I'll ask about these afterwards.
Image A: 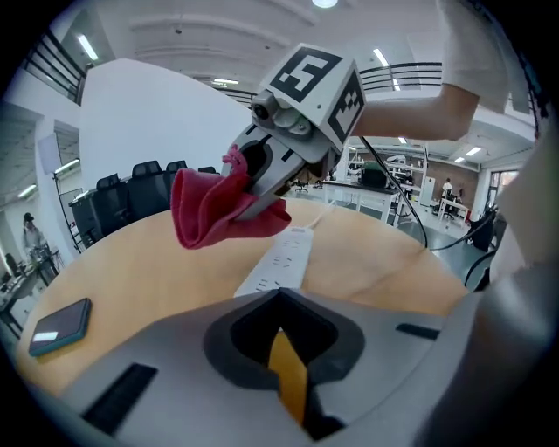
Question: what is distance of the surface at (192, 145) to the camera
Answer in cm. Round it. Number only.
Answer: 191

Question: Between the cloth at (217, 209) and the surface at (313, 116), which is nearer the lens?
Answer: surface at (313, 116)

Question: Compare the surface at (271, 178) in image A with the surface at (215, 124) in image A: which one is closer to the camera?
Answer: surface at (271, 178) in image A

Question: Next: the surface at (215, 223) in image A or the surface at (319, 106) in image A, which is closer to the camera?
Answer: surface at (319, 106) in image A

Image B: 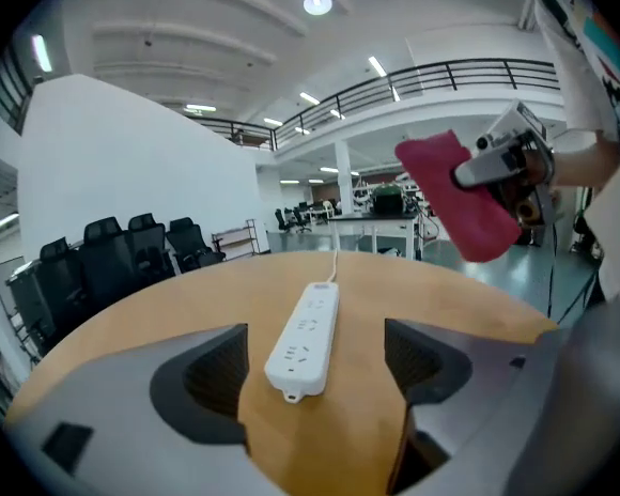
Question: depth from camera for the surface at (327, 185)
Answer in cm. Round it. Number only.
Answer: 578

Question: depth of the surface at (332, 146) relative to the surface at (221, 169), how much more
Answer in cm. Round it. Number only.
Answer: 156

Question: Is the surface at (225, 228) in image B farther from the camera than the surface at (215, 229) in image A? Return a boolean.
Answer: True

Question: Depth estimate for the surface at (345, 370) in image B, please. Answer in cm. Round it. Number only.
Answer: 15

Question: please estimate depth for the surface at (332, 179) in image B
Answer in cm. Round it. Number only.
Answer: 567

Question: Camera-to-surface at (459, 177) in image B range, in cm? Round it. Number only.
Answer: 12

